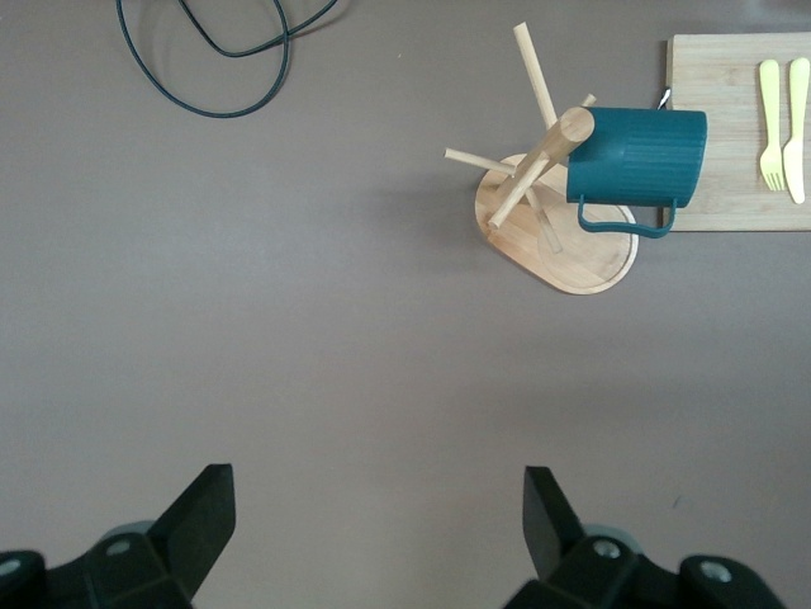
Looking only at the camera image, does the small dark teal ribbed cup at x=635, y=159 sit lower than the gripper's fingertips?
no
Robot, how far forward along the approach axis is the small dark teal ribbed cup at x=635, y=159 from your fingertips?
230 mm
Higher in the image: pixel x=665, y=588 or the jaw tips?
the jaw tips
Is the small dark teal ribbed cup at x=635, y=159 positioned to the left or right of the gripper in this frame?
right
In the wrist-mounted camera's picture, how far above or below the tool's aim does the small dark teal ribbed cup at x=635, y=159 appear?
up 160 mm
